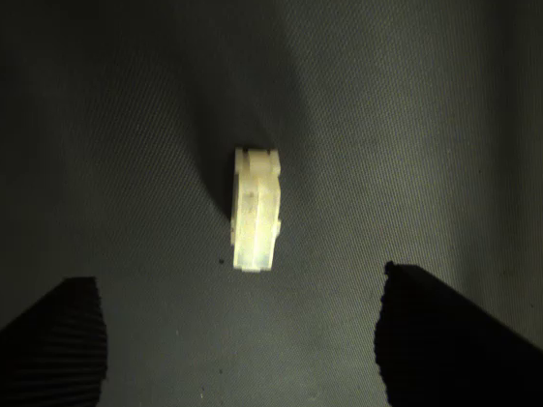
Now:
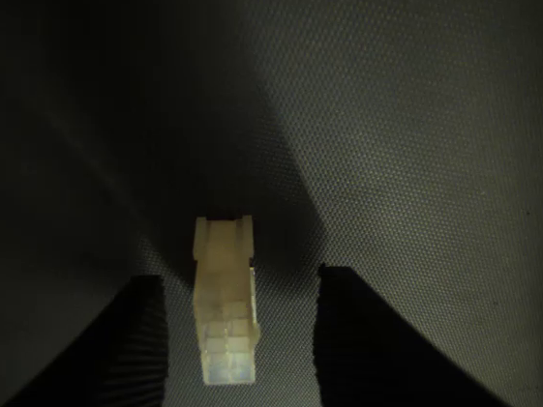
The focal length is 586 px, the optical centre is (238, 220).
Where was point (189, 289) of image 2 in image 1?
[204, 188]
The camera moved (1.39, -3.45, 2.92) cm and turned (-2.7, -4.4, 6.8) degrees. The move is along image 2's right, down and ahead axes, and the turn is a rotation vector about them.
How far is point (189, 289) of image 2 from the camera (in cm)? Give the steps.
Match in image 1: (204, 188)
Lens distortion: small
Corrected for the turn = (204, 188) rotated by (2.7, 4.4, -6.8) degrees = (244, 162)
Shift in y = 162 - 289 = -127 px
Pixels from centre = 162 - 220 = -58 px
Depth = (focal length * move down - pixels from centre * move ahead) / shift = (586 * (-3.45) - (-58) * 2.92) / (-127) = (-2021.7 - (-169.36)) / (-127) = -1852.34 / (-127) = 14.6 cm
